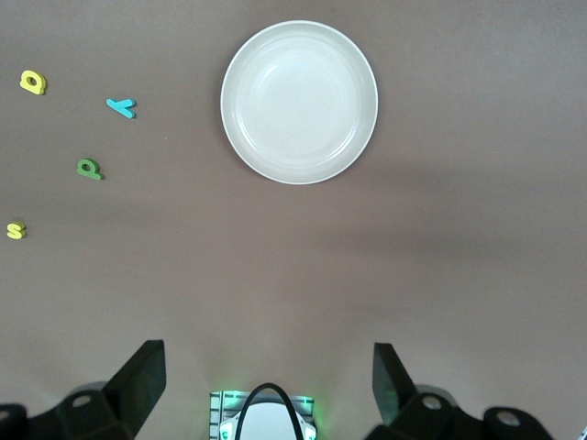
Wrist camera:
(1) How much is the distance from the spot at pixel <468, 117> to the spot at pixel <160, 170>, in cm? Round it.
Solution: around 43 centimeters
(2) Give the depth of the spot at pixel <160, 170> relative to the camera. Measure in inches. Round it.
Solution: around 20 inches
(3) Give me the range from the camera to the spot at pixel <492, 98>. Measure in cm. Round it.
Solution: around 47 centimeters
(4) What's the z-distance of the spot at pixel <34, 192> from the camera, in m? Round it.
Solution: around 0.50 meters
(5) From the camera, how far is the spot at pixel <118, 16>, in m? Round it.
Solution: around 0.42 meters
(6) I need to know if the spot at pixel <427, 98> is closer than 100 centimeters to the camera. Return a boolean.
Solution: true
